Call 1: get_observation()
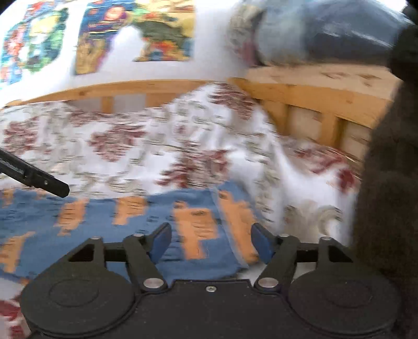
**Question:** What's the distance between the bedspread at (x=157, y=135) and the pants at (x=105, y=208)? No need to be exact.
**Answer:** 26 cm.

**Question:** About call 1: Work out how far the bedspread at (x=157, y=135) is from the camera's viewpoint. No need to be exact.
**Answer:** 46 cm.

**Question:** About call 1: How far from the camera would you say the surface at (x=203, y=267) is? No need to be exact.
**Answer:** 18 cm.

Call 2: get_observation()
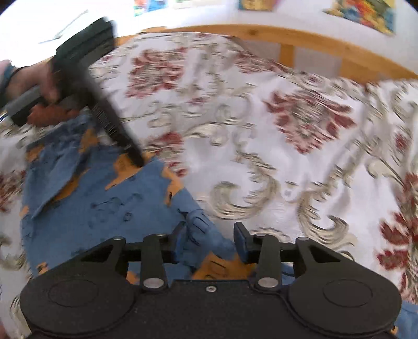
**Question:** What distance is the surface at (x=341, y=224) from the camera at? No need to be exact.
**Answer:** 16 cm.

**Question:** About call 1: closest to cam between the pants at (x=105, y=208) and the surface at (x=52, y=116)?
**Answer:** The pants at (x=105, y=208).

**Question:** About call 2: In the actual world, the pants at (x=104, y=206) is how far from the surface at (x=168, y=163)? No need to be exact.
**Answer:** 11 cm.

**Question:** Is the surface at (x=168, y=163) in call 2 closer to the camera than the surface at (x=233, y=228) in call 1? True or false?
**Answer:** False.

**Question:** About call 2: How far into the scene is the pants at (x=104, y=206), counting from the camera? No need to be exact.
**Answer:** 19 cm.

